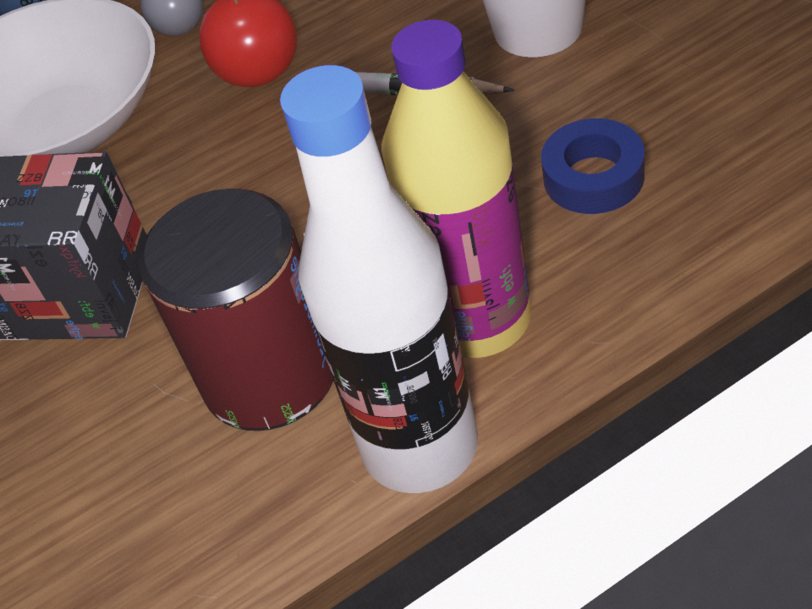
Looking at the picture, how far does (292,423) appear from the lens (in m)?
0.634

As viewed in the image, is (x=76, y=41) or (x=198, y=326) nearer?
(x=198, y=326)

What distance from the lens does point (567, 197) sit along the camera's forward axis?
2.258ft

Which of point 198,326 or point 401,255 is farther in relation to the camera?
point 198,326

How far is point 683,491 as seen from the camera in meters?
0.240

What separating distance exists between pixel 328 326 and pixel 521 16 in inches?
12.89

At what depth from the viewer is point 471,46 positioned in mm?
800

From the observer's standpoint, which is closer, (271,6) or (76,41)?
(271,6)

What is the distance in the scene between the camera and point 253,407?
613 mm

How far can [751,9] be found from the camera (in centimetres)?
77.9

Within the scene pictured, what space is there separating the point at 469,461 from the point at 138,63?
37.8 cm

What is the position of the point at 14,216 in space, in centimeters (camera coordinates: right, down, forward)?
(-20.6, -4.6, 64.6)

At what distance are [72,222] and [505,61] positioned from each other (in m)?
0.302

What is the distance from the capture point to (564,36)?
774mm

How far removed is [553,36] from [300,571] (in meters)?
0.378

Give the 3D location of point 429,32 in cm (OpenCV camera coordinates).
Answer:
(1.0, -11.6, 52.2)

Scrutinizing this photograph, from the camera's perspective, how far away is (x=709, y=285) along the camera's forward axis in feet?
2.124
